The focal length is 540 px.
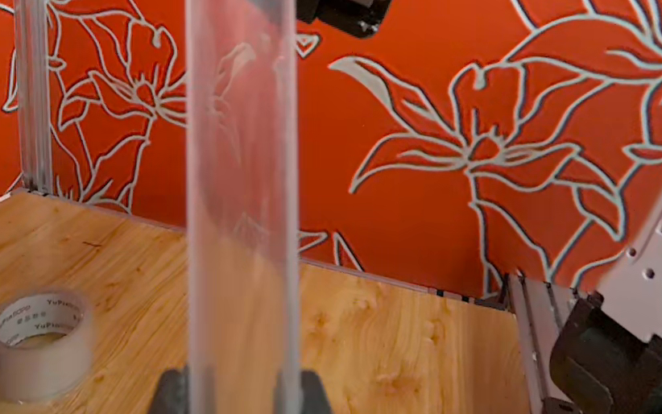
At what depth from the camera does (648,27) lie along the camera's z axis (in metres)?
0.62

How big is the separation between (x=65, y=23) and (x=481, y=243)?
0.68m

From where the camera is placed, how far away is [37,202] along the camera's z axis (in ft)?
2.56

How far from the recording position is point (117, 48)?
769mm

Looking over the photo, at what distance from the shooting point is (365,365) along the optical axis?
57.9cm

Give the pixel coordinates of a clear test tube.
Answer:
(241, 130)

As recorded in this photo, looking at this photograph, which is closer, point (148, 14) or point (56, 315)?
point (56, 315)

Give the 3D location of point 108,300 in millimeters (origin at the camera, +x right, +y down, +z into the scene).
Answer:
(-250, 95, 604)

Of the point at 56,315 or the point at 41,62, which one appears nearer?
the point at 56,315

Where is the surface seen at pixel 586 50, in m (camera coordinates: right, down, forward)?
(0.286, -0.171, 0.643)

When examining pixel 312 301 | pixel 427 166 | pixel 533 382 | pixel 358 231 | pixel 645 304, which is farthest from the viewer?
pixel 358 231

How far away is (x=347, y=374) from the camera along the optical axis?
0.56 meters

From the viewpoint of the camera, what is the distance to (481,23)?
2.143 feet

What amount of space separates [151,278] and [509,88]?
1.573 ft

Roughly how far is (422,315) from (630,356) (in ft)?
0.90

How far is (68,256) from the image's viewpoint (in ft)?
2.19

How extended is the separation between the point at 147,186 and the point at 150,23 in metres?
0.25

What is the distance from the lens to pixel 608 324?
42.4 centimetres
